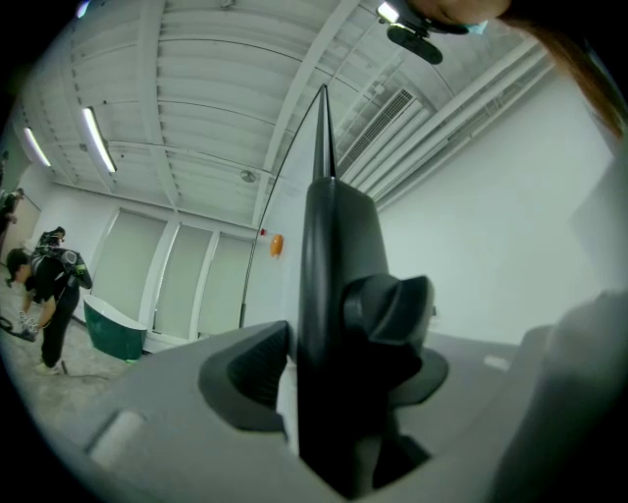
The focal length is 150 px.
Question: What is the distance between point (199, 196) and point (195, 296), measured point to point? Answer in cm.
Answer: approximately 170.2 cm

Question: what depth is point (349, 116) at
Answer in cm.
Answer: approximately 113.4 cm

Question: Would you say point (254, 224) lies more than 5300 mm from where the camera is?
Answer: no

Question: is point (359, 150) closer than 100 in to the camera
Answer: yes

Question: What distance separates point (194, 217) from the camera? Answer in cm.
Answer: approximately 228.6 cm

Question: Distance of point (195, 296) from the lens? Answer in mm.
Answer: approximately 1968 mm

